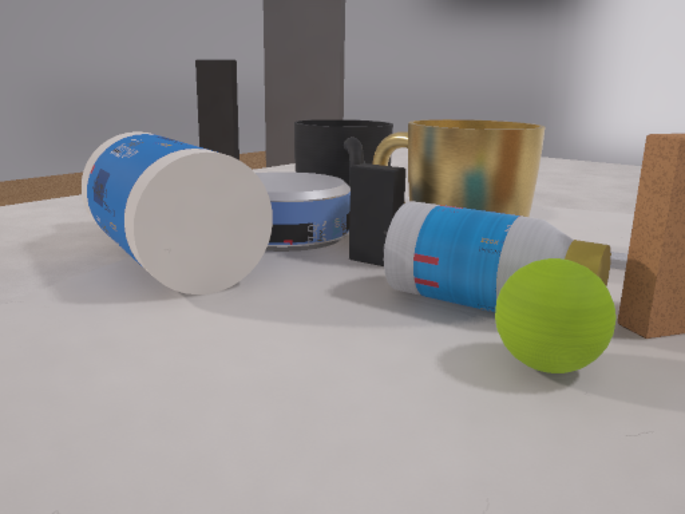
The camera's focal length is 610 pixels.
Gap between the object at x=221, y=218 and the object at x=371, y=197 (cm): 5.4cm
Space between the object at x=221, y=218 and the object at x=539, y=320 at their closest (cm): 12.0cm
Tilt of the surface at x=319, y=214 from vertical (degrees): 0°
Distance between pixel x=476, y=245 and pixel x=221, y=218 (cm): 11.5cm
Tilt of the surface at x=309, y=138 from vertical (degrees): 0°
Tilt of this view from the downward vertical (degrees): 74°
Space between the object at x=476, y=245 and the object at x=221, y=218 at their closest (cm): 5.8cm
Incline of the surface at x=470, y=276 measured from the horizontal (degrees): 86°
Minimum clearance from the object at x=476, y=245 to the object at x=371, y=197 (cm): 2.2cm
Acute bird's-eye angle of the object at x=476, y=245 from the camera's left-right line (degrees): 34°
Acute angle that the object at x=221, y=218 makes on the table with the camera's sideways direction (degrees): 57°
